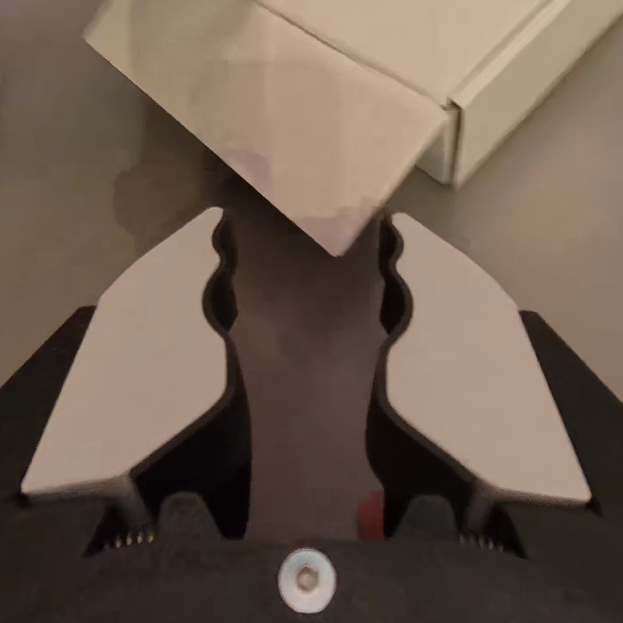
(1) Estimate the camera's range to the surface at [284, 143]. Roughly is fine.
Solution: Approximately 15 cm.
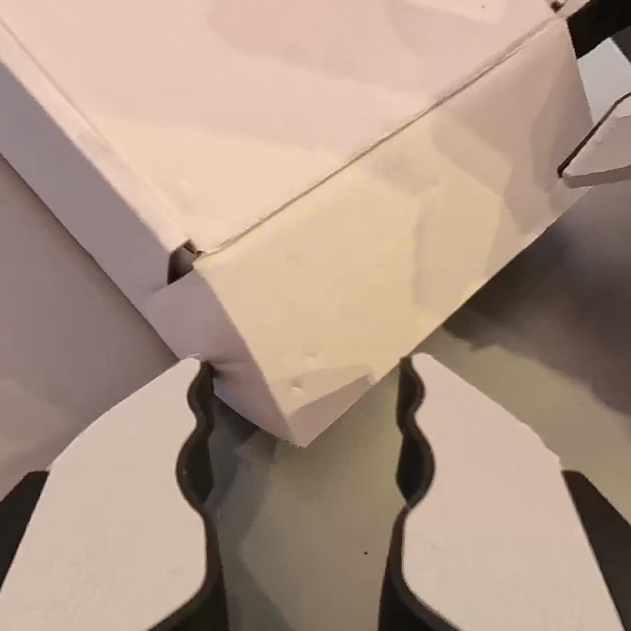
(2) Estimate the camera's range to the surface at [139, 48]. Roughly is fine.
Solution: Approximately 14 cm.
